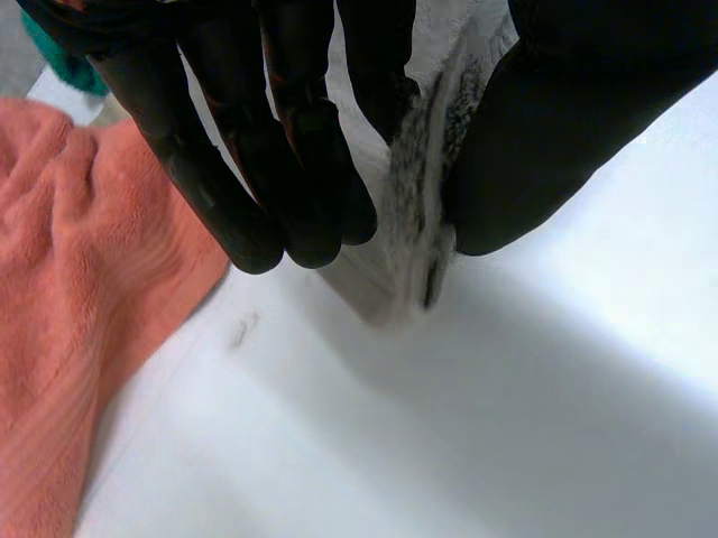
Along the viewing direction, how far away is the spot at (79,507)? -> Around 26.1 centimetres.
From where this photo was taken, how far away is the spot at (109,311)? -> Around 26.5 centimetres.
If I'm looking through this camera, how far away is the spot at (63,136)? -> Around 31.4 centimetres.
